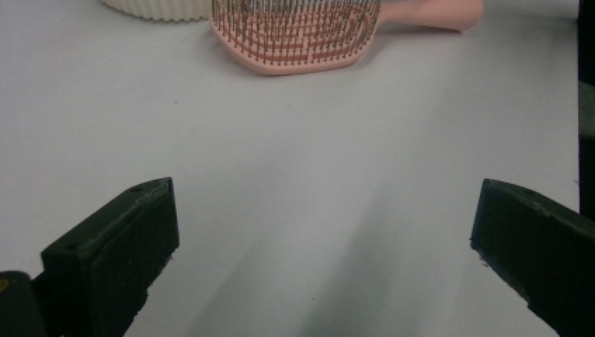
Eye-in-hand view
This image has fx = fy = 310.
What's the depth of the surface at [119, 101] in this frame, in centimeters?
17.6 cm
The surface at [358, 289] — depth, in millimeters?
131 mm
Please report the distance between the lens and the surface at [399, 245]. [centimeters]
14.6 cm
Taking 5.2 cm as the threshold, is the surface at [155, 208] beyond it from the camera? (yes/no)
Yes
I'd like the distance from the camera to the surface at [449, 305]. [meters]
0.132 m
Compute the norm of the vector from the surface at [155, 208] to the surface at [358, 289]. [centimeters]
9.3 cm
